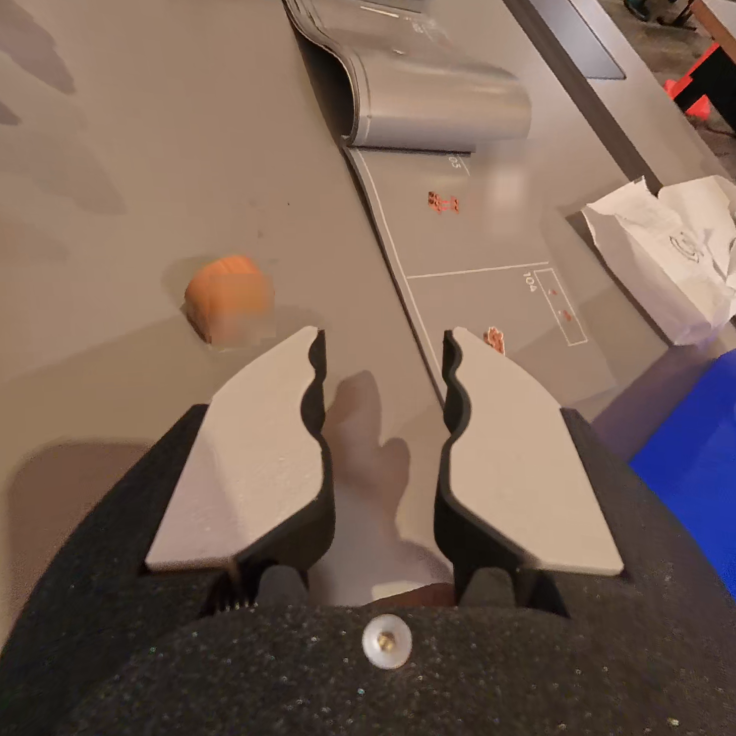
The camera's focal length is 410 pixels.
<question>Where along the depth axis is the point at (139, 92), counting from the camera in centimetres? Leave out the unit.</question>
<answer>21.7</answer>
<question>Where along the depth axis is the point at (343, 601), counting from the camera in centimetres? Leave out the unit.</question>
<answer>16.1</answer>
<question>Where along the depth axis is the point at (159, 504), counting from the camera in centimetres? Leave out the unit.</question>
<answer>7.2</answer>
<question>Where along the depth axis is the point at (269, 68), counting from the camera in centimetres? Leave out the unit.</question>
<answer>25.5</answer>
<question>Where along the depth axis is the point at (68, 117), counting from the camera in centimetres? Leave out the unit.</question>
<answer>19.9</answer>
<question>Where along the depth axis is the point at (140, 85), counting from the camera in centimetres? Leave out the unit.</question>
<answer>21.8</answer>
